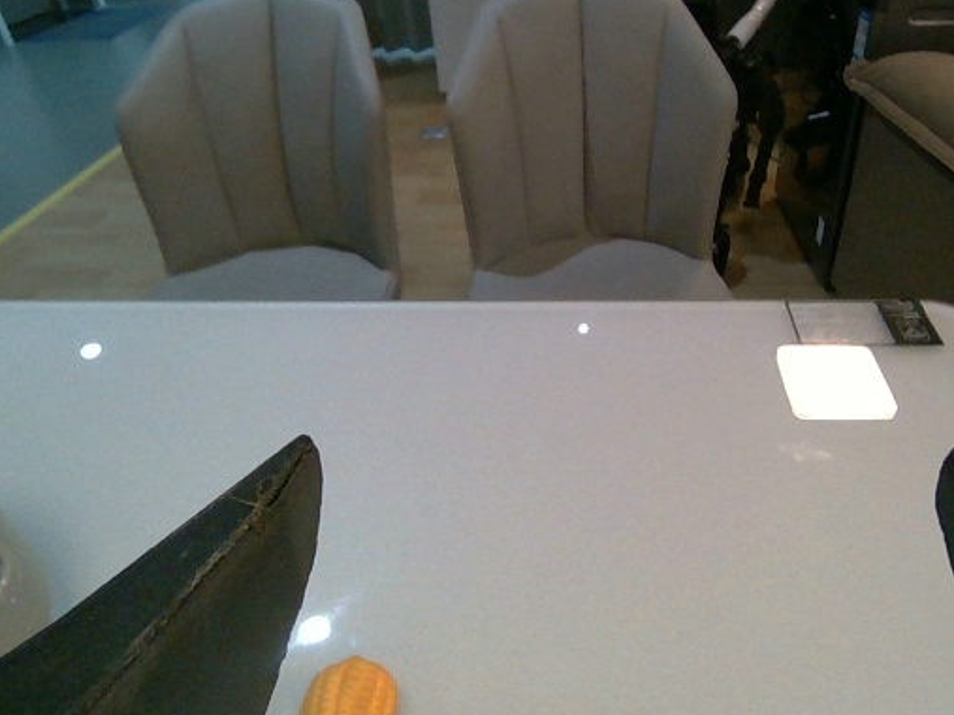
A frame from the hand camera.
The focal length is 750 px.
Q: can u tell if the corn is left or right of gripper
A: left
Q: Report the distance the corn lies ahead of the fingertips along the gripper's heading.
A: 138mm
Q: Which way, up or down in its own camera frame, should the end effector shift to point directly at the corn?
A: down
